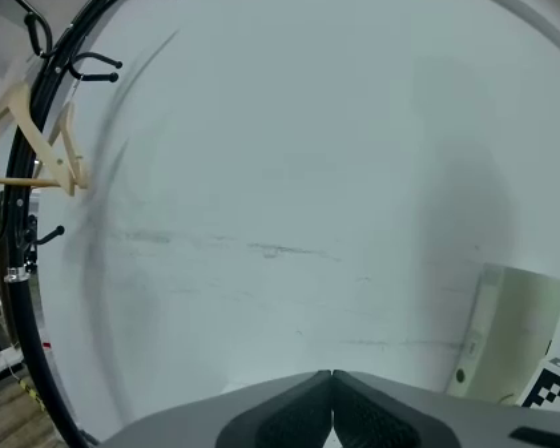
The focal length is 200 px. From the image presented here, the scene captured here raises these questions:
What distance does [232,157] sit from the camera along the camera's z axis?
1.275 ft

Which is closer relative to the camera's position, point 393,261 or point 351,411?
point 351,411

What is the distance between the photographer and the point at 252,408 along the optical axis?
0.188 ft

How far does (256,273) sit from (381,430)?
0.319 m

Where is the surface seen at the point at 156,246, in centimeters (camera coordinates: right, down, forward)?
(-26.1, 3.7, 41.0)

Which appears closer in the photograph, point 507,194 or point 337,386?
point 337,386

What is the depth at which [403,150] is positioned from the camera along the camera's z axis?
320 millimetres

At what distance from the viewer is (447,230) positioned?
0.934 ft

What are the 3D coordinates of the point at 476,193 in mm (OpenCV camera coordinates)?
(366, -82, 279)

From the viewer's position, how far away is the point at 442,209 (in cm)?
29.2

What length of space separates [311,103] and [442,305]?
453 millimetres

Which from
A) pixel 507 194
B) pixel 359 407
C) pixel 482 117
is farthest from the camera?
pixel 482 117

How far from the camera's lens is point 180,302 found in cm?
38.6

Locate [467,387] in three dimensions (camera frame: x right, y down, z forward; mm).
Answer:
(333, 288, 184)

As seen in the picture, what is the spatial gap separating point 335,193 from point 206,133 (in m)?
0.282

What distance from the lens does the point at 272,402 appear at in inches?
2.40

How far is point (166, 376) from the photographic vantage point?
1.266 feet

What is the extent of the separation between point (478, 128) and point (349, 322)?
0.486 m

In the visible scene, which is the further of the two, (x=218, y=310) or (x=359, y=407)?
(x=218, y=310)

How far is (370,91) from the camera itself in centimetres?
34.6

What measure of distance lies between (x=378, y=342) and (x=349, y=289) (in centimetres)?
11.9

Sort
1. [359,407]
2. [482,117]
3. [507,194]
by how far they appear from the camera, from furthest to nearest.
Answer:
[482,117]
[507,194]
[359,407]

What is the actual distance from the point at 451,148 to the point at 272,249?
392mm
